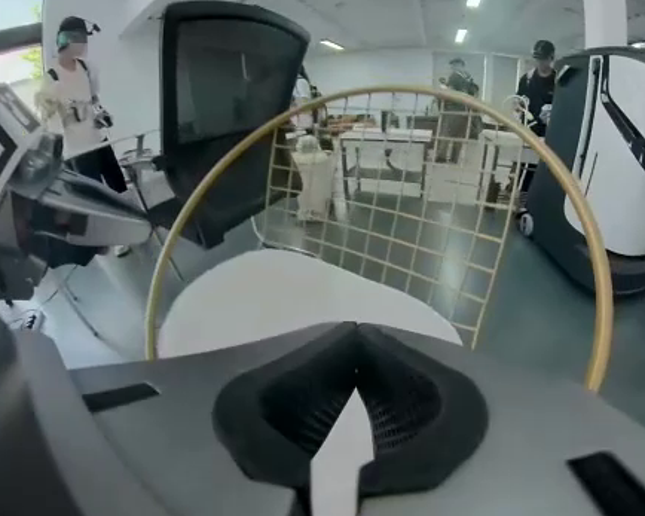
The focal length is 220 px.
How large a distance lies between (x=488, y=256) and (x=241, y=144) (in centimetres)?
117.4

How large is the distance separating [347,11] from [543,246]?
16.018ft

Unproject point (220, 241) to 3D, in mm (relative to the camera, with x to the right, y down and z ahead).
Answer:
(-294, -40, 637)

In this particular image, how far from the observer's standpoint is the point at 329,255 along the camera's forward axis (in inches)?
46.05

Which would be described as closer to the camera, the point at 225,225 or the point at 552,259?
the point at 225,225

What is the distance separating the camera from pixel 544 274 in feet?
2.471

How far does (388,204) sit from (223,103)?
139.3 centimetres

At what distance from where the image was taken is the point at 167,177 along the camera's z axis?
0.504 meters

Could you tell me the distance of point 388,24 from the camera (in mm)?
3062

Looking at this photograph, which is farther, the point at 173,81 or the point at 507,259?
the point at 507,259

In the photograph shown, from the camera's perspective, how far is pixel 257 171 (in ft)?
2.367

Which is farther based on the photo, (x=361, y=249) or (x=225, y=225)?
(x=361, y=249)

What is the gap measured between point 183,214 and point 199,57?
1.186ft

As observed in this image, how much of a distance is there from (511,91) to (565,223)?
625.5 centimetres

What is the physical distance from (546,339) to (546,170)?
0.882m

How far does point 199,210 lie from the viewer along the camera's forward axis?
0.568 m

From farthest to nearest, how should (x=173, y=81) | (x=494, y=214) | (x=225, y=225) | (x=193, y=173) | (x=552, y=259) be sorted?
(x=494, y=214)
(x=552, y=259)
(x=225, y=225)
(x=193, y=173)
(x=173, y=81)

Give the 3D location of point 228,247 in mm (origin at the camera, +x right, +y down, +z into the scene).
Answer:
(-560, -50, 1322)

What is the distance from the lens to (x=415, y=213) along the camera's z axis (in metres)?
1.478

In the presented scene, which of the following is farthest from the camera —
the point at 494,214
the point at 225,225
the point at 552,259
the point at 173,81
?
the point at 494,214

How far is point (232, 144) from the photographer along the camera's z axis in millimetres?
614

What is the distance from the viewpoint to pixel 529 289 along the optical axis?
2.382ft

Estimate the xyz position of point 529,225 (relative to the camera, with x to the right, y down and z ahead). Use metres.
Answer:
(1.163, -0.138, 0.949)
